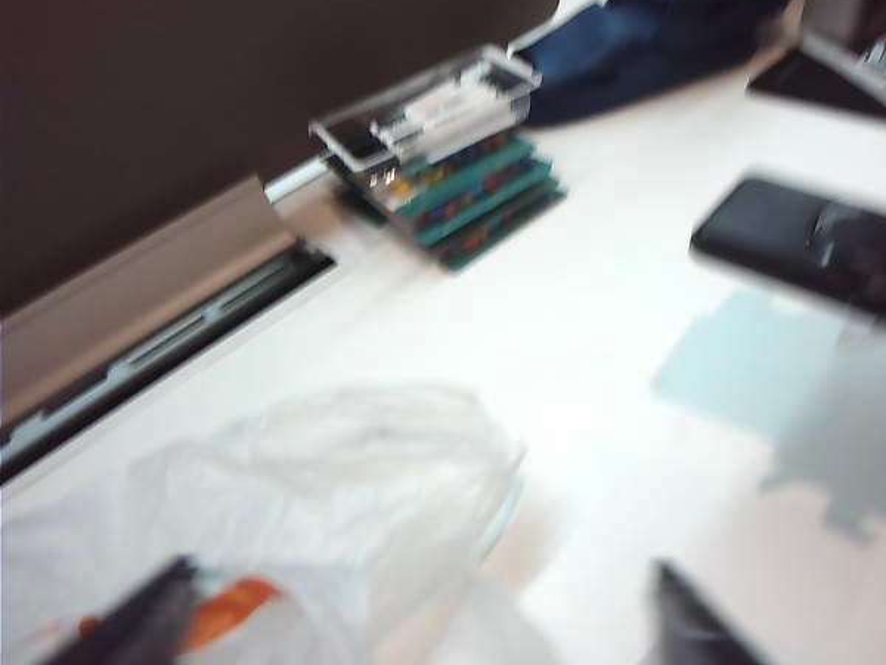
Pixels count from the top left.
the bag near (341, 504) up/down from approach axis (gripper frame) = 7.3 inches down
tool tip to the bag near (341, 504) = 11.1 inches
